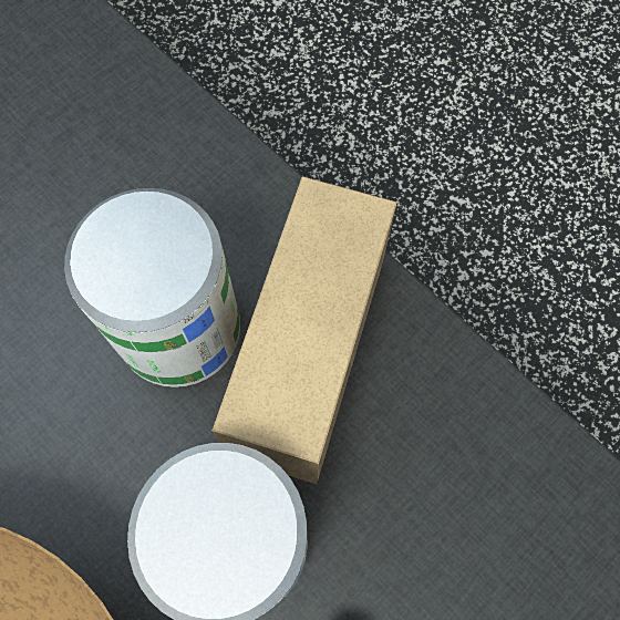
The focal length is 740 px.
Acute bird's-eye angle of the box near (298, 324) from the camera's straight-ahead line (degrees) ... 16
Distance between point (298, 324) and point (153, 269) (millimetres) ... 75
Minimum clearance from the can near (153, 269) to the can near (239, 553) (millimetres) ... 56
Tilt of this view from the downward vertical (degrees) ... 20
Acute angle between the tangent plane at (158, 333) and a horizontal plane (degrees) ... 89
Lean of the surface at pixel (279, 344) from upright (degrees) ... 90
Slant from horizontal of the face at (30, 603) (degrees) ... 45
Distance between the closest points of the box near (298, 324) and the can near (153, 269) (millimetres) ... 16
